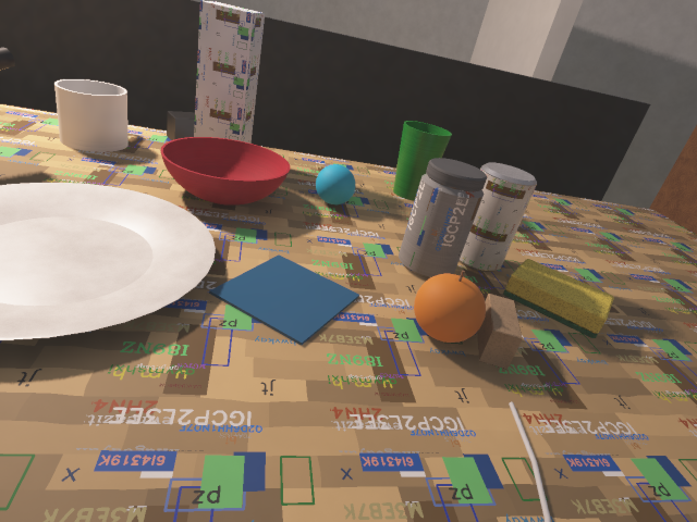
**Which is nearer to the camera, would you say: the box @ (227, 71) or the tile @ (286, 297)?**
tile

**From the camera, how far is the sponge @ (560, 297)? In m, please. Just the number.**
0.493

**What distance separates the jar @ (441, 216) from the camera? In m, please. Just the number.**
0.483

